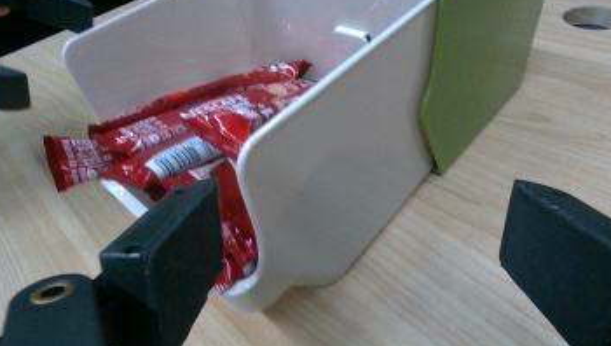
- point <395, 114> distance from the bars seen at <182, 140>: 9.3 cm
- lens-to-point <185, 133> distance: 17.5 cm
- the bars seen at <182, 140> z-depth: 16.7 cm
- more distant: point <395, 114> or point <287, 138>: point <395, 114>
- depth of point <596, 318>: 6.7 cm
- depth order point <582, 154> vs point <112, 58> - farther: point <582, 154>
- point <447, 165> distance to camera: 23.0 cm
